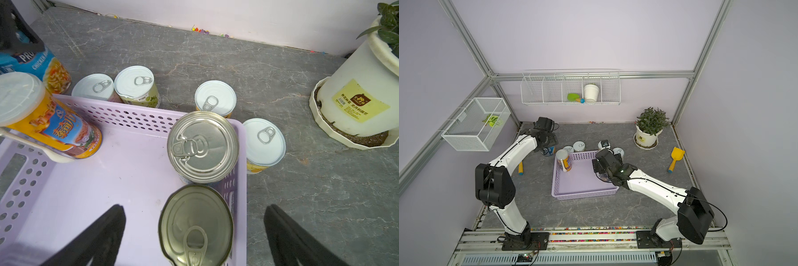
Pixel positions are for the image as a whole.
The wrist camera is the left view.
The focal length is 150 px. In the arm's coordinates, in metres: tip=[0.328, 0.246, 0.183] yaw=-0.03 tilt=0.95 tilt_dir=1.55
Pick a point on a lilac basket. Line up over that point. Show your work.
Lilac basket: pixel (99, 184)
Going straight down, the gripper lands at: (193, 214)
Error right in the image ≈ -0.166 m
Error up in the image ≈ 0.040 m
Image right, in the arm's axes = (cos(yaw), sin(yaw)) = (cos(-0.03), sin(-0.03)) = (1.000, -0.030)
Image up, in the arm's axes = (-sin(yaw), cos(yaw)) = (0.030, 1.000)
Move = error right × image right + error up × image up = -0.166 × (1.000, -0.030) + 0.040 × (0.030, 1.000) = (-0.165, 0.045) m
Target = tip + move = (0.328, 0.246) + (-0.165, 0.045) = (0.163, 0.291) m
Length of the move = √((-0.165)² + 0.045²) = 0.171 m
Lined up before moving (within 0.02 m)? 0.171 ≥ 0.02, so no
